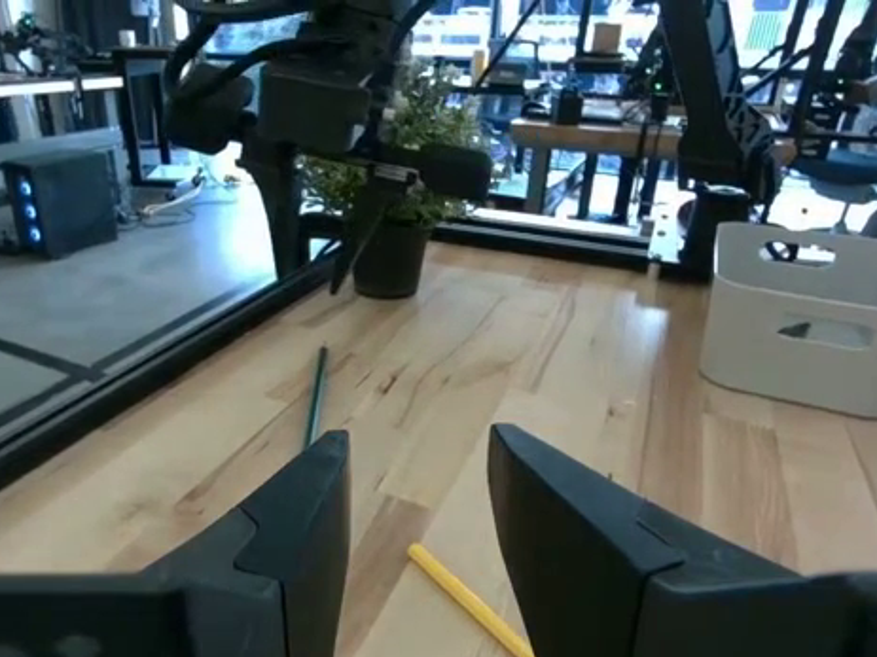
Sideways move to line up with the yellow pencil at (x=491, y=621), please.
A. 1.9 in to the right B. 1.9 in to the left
A
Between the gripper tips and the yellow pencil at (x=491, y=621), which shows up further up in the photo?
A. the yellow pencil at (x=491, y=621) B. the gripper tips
B
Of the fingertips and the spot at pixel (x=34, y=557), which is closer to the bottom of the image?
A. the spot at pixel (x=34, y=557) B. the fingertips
A
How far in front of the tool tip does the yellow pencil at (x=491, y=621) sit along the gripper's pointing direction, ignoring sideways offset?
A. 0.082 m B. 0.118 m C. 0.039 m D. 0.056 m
B
